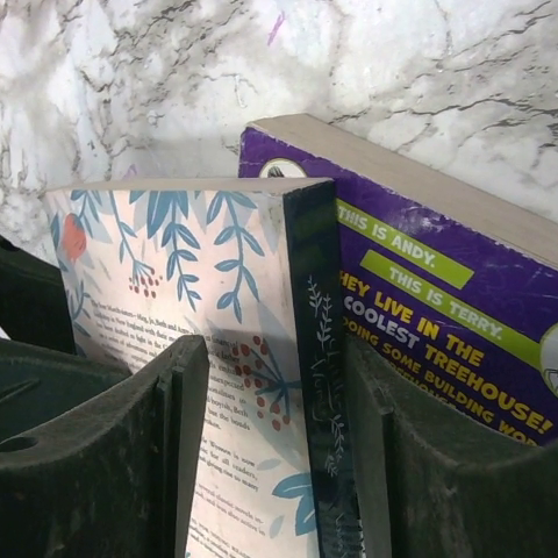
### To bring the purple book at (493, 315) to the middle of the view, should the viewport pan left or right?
right

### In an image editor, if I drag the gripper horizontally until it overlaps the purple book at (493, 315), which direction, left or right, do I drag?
right

